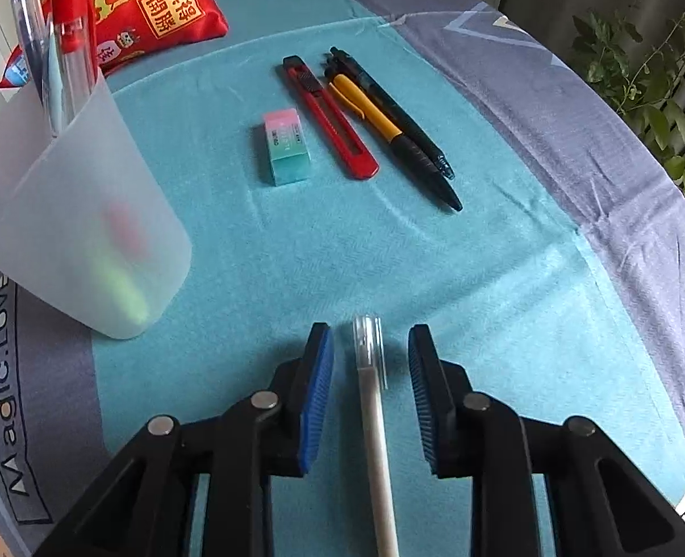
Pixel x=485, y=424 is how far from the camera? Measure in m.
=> 0.070 m.
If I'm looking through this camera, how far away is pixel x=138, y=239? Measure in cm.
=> 10.8 cm.
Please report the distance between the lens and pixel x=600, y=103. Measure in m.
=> 0.208 m.
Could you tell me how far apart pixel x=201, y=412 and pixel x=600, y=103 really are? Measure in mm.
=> 350 mm.
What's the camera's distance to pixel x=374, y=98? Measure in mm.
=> 188 mm.
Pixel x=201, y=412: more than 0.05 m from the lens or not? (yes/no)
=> Yes.
